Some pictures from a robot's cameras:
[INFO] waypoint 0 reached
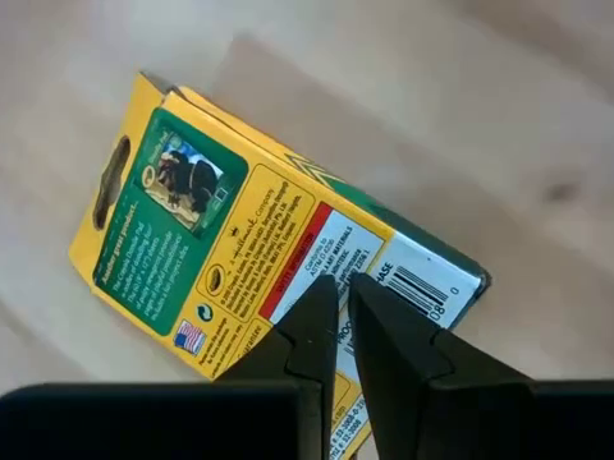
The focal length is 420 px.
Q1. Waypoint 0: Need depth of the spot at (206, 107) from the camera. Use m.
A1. 0.105

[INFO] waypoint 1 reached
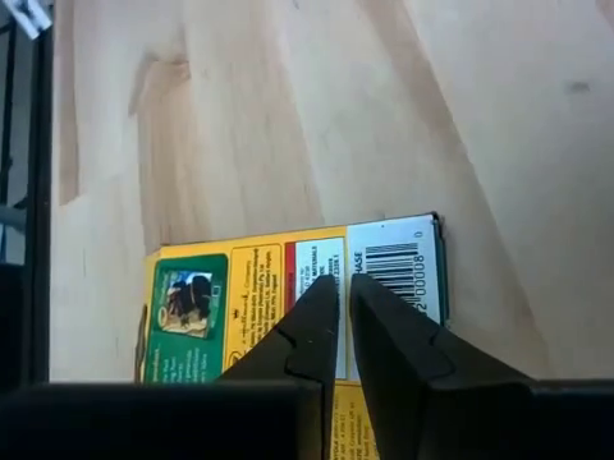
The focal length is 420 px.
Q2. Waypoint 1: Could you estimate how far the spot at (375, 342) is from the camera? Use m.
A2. 0.085

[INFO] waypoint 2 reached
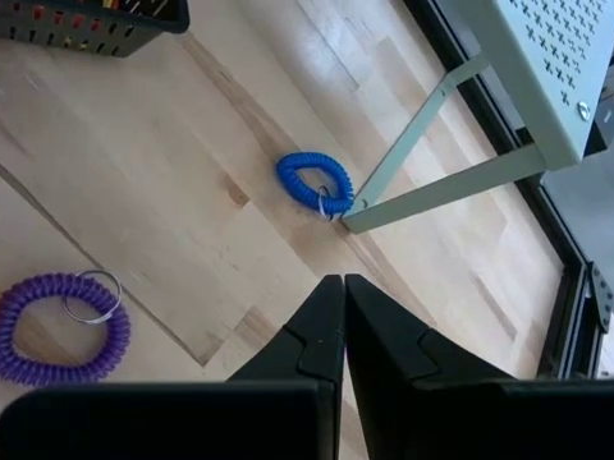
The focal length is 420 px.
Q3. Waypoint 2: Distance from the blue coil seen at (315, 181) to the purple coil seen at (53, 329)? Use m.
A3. 0.174

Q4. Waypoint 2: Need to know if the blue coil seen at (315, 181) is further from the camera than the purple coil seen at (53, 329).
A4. Yes

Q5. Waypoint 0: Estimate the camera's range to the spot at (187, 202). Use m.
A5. 0.108

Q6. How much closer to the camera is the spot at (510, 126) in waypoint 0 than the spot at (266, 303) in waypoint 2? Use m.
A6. 0.158

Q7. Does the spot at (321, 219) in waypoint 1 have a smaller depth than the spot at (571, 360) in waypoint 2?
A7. Yes

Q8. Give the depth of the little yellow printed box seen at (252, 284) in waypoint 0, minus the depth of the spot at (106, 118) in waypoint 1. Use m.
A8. -0.082

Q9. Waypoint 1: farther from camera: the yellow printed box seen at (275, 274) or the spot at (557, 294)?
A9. yellow printed box seen at (275, 274)

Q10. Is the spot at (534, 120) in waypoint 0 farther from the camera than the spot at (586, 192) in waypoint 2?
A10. No

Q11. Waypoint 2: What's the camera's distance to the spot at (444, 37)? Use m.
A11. 0.405

